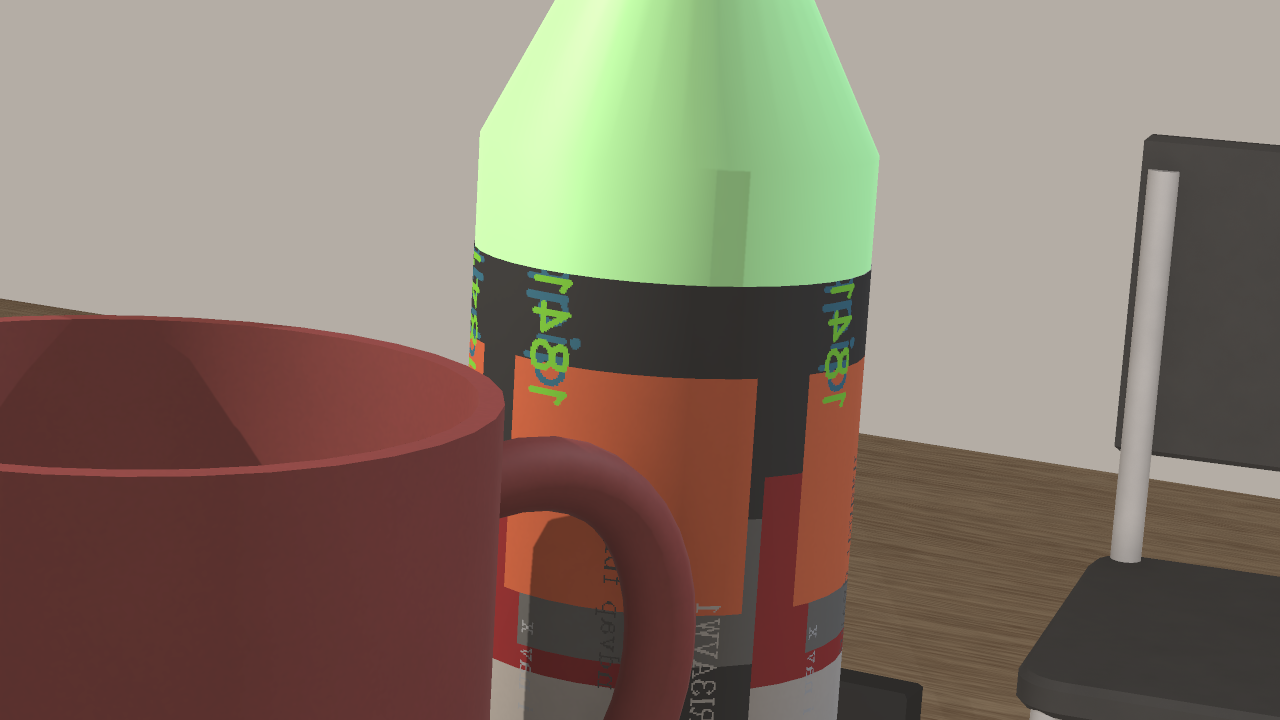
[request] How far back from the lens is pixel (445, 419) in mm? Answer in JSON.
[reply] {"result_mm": 315}
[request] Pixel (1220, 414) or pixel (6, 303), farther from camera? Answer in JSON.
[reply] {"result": "pixel (6, 303)"}
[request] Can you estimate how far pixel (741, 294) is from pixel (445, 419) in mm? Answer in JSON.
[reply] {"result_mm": 48}
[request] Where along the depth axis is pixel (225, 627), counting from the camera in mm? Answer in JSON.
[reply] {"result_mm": 257}
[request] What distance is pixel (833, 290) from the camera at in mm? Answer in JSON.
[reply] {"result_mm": 346}
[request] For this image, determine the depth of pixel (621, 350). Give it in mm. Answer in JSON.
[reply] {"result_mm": 338}
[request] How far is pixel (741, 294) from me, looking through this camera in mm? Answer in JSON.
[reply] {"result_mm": 337}
